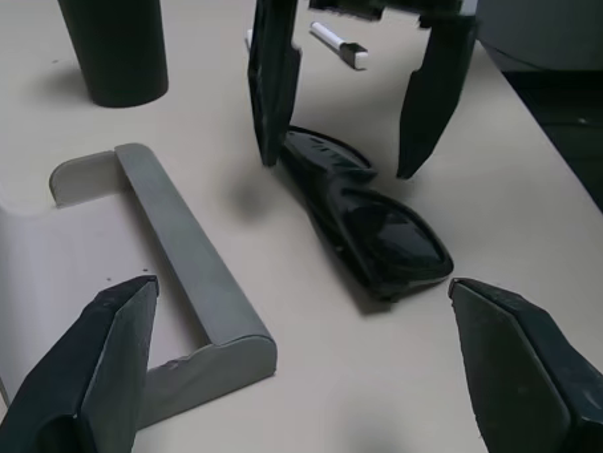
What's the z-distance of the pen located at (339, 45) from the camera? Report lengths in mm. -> 450 millimetres.
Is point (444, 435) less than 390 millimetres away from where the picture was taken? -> Yes.
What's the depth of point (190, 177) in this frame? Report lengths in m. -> 0.296 metres.
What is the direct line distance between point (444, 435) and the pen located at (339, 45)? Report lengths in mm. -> 359 millimetres.
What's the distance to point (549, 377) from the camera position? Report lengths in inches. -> 3.3 inches.
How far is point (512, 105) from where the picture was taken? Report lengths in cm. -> 35.6 centimetres.
